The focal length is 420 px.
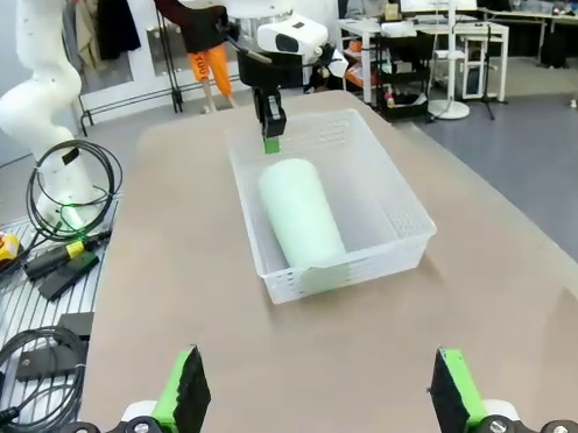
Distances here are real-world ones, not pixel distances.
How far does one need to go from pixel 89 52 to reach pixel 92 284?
359.1cm

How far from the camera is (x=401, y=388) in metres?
0.378

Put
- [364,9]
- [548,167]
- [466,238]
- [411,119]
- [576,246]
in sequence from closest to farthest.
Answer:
[466,238], [576,246], [548,167], [411,119], [364,9]

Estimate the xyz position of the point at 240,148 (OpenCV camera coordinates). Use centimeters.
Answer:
(-7.3, -10.2, 62.6)

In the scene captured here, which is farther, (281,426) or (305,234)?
(305,234)

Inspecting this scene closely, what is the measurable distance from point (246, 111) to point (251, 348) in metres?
0.800

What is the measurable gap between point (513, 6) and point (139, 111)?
166.66 inches

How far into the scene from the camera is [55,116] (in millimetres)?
883

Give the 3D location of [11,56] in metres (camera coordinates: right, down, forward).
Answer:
(-2.870, -1.663, 3.462)

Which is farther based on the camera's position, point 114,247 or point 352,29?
point 352,29

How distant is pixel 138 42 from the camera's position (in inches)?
146.64

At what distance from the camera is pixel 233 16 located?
1.618 feet

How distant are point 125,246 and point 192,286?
7.06 inches

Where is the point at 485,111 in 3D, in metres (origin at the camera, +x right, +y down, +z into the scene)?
(1.595, -0.884, 3.137)

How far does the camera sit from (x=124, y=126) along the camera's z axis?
385.2 centimetres

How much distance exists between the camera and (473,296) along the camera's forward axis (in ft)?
1.524

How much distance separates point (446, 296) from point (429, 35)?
287.5cm

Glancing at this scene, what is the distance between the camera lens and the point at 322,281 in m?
0.482

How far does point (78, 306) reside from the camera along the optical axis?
29.70 inches

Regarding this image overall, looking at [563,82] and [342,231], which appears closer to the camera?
[342,231]

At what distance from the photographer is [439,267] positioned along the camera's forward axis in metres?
0.515

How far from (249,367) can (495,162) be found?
8.037 ft

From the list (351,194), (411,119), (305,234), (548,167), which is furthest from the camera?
(411,119)
